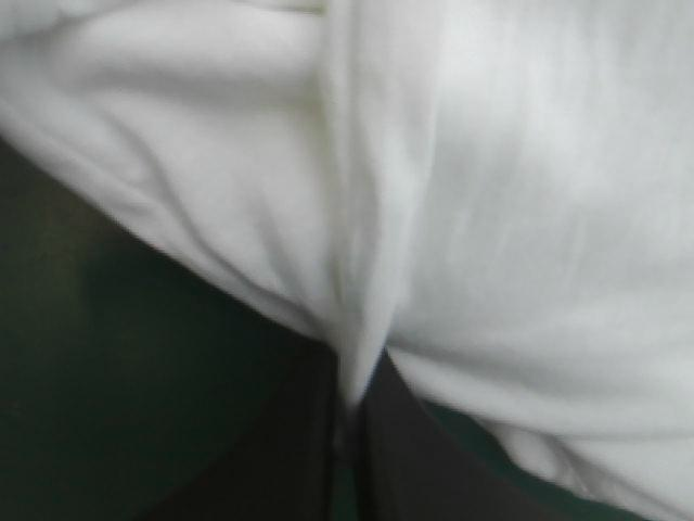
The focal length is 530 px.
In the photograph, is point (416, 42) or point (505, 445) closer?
point (416, 42)

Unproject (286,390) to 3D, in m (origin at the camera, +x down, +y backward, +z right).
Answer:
(0.027, -0.091, -0.009)

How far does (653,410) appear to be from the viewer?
108 mm

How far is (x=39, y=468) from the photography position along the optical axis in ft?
0.394

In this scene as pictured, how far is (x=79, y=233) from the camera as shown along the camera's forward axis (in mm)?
103

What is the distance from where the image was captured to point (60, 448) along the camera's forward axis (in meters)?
0.119

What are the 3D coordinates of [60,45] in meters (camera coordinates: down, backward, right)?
(-0.031, -0.090, -0.047)

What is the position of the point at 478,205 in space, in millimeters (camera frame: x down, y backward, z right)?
(-5, -97, 25)

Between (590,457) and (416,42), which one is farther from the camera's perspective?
(590,457)

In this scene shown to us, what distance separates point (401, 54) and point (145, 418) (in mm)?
92

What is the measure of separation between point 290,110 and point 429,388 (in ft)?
0.202

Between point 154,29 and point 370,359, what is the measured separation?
6.9 cm

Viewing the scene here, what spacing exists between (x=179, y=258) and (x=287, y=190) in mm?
25

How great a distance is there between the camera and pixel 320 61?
90 millimetres

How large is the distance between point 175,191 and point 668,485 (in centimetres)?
11.9

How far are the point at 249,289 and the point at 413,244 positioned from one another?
33 mm

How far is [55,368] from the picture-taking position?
112mm

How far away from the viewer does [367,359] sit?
0.333 ft

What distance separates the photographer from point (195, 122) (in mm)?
95

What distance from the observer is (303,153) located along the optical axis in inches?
3.81
